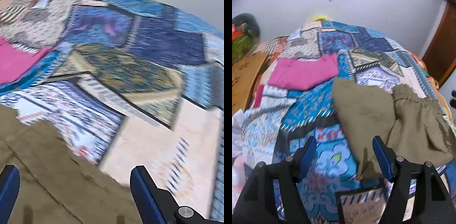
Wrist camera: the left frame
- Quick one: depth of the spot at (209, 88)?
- around 406 mm
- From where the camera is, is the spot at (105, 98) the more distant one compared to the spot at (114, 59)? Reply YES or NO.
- NO
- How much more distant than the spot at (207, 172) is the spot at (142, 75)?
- around 81 mm
